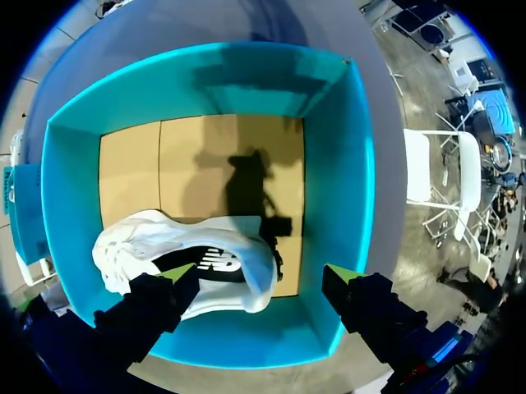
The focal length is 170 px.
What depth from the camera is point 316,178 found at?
0.653 ft

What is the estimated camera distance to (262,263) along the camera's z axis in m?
0.147

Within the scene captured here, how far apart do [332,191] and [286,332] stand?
0.580 ft

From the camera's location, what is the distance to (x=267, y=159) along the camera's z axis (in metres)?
0.233

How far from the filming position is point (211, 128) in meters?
0.223

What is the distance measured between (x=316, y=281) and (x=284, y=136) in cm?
19.8

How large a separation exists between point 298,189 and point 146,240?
203 millimetres

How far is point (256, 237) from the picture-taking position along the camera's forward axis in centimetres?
19.0

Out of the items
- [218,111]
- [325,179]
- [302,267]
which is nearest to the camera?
[325,179]

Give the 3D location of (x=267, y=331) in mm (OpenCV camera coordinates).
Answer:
(7, 161, 170)

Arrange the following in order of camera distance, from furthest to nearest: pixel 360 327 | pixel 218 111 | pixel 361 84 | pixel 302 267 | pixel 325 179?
pixel 302 267 > pixel 218 111 > pixel 325 179 > pixel 361 84 > pixel 360 327

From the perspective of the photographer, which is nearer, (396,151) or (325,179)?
(325,179)

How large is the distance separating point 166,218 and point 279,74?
8.86 inches

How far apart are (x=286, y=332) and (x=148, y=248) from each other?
18.3cm

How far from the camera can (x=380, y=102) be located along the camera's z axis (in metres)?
0.237

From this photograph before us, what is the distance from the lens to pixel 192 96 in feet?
0.523

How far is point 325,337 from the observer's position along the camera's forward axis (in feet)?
0.459

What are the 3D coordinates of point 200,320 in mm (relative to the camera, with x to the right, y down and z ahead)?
(-82, 160, 182)

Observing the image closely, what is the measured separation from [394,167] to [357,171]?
0.230 metres

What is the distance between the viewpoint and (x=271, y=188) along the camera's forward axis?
0.238m

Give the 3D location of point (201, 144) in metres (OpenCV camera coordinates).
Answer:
(-0.085, -0.079, 0.224)

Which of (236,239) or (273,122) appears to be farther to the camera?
(273,122)

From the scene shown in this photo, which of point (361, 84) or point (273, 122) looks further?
point (273, 122)
